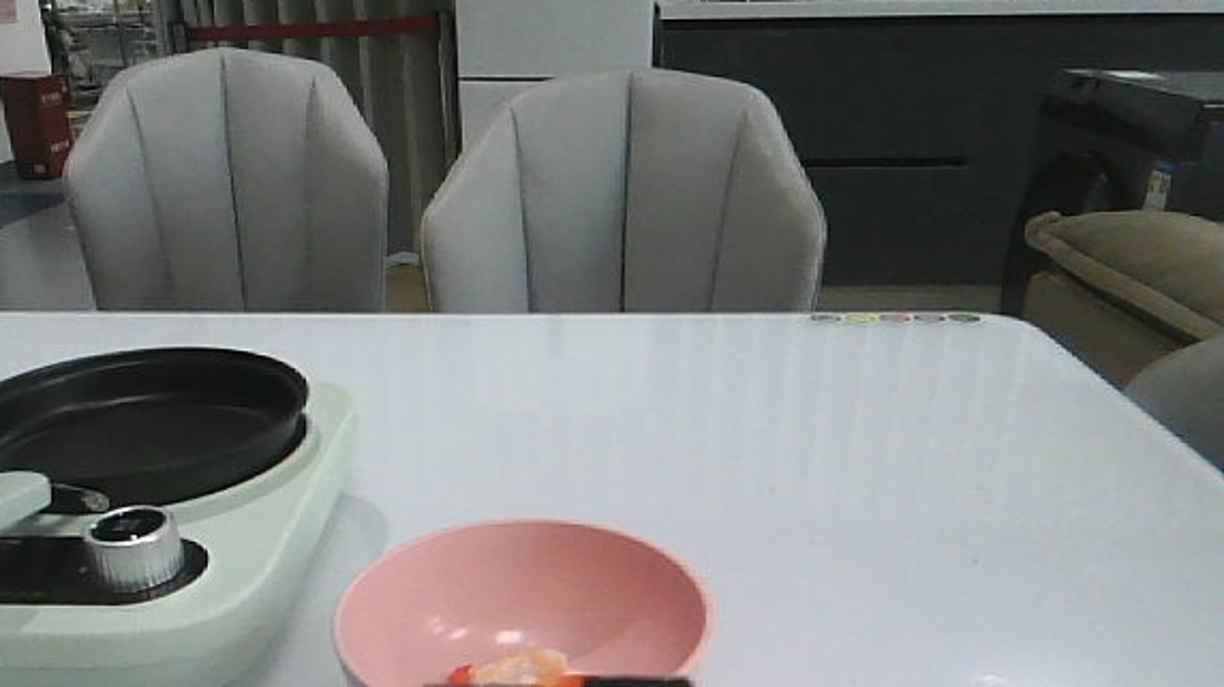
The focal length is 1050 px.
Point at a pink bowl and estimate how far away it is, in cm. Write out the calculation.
Position in the image: (480, 593)
Endpoints: (341, 656), (688, 573)
Apparent size = sqrt((688 - 341)**2 + (656 - 573)**2) = 357 px
Actual size ~ 13.0 cm
Distance from the camera = focal length * actual size / apparent size = 1050 * 13.0 / 357 = 38.2 cm
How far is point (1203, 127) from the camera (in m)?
1.589
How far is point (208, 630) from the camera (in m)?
0.369
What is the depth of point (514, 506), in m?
0.571
